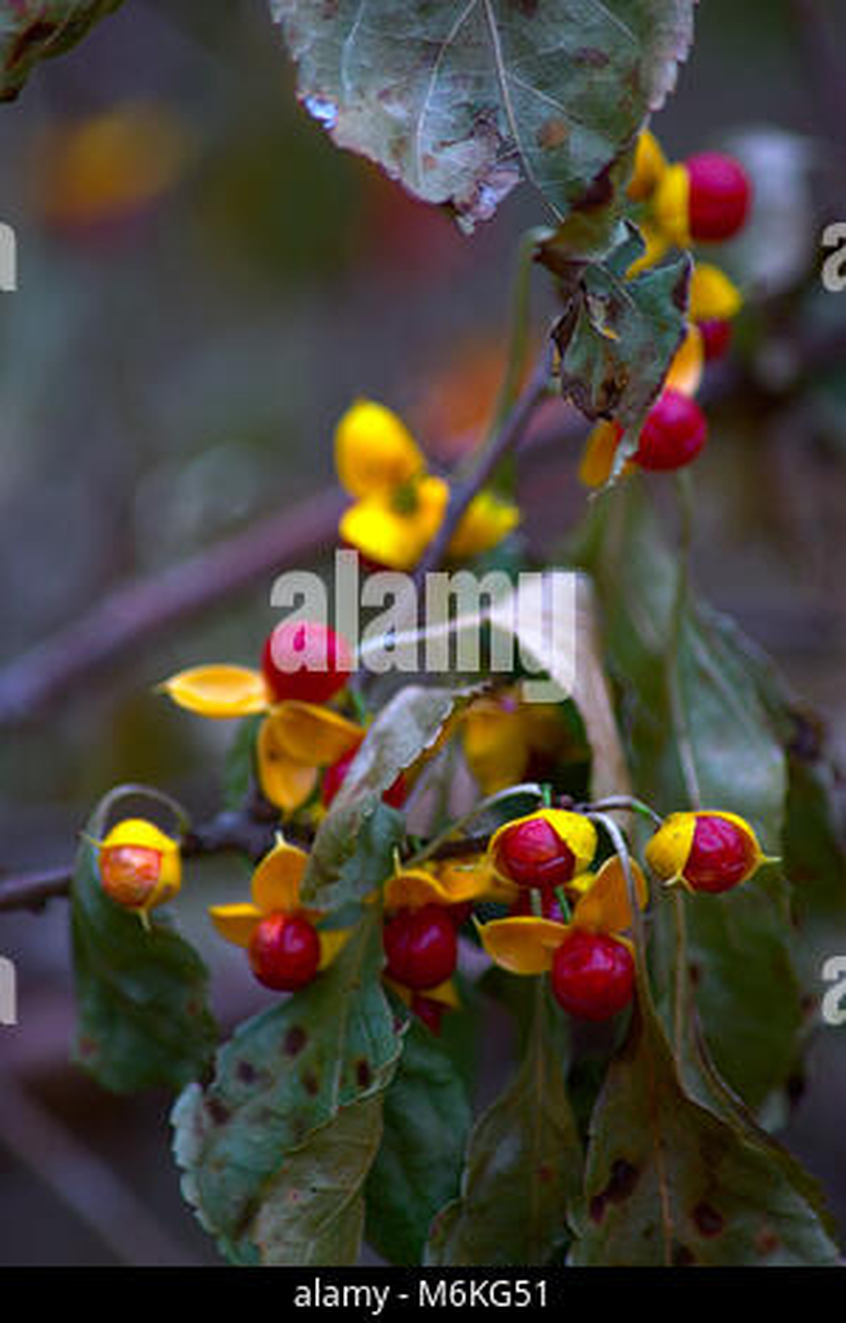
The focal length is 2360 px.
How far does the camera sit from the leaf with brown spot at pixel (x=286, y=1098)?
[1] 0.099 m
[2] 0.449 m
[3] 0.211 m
3
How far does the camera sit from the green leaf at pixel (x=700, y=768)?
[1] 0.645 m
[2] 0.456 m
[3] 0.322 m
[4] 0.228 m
4
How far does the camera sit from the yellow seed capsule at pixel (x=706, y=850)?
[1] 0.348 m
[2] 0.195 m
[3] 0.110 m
2
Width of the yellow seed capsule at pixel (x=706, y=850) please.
0.007 m.
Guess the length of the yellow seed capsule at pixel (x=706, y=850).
0.010 m.
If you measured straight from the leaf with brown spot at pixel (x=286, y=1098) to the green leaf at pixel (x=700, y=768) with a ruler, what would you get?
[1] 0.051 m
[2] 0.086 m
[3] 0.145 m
1
